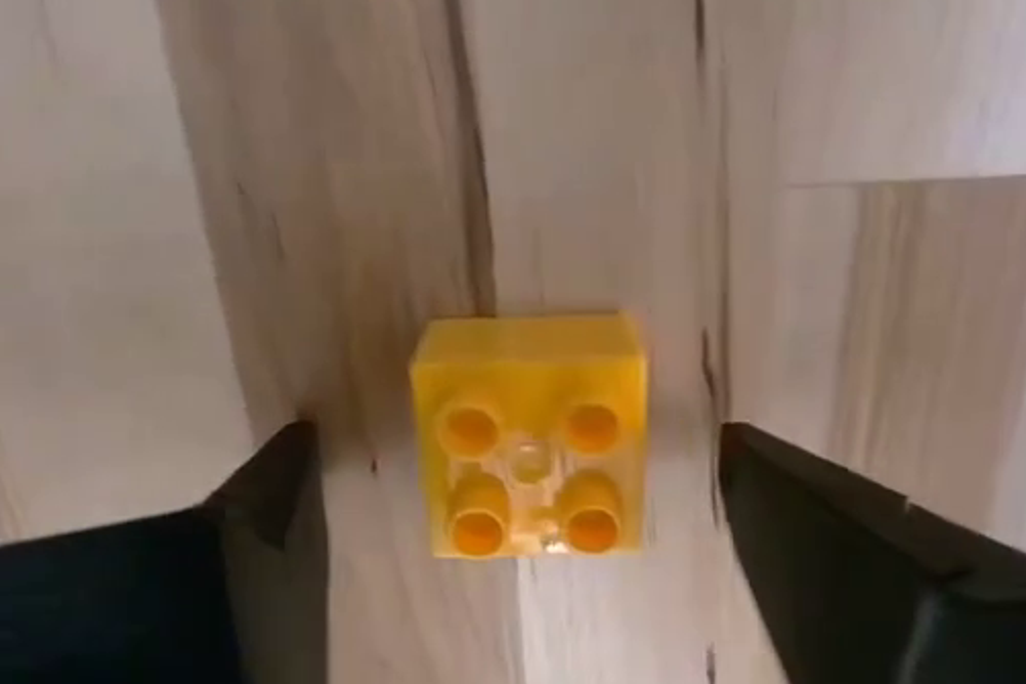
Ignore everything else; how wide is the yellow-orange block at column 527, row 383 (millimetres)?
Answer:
Around 31mm across.
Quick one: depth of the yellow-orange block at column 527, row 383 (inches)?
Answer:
That's 3.6in.
